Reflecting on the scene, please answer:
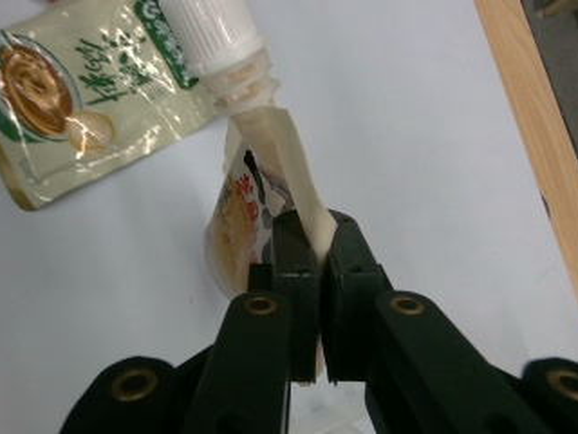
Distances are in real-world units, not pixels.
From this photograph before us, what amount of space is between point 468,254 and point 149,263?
0.848ft

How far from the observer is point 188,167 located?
27.7 cm

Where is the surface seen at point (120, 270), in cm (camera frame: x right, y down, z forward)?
(-11.1, 3.5, 25.3)

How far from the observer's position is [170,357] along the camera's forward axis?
255 millimetres

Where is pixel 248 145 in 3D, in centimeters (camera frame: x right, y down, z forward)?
(-1.0, -1.8, 10.0)

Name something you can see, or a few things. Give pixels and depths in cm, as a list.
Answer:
- small pouch (251, 212): 12.4 cm

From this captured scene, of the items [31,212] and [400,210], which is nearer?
[31,212]

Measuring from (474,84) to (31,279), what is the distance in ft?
1.285

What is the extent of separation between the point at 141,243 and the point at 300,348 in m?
0.208

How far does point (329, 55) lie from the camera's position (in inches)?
12.84

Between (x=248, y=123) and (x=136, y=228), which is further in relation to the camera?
(x=136, y=228)

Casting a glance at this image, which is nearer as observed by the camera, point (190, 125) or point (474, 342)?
point (190, 125)

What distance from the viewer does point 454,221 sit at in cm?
33.8

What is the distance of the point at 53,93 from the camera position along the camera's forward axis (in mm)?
240

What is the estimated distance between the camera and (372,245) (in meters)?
0.312

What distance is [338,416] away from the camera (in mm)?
283

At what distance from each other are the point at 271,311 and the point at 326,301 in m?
0.021

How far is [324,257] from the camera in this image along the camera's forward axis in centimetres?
8.8
